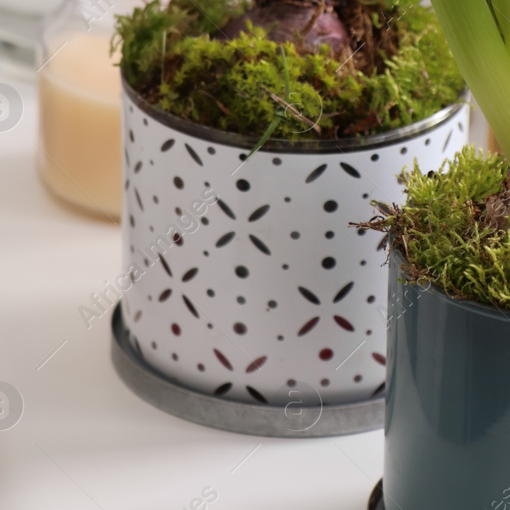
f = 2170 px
How far from the camera would you say the pot saucer @ [237, 411] is? Round it. Say it as you would aloud.
Answer: seventy-five centimetres
To pick up the white patterned pot @ [263, 254], how wide is it across? Round it. Say it as you would aloud.
Answer: thirteen centimetres
which is deeper the white patterned pot @ [263, 254] or the clear glass jar @ [82, 24]
Answer: the clear glass jar
How far into the scene is the candle in glass jar @ [81, 124], counting from the camera? Round it. Say it as you would aloud.
Answer: eighty-seven centimetres
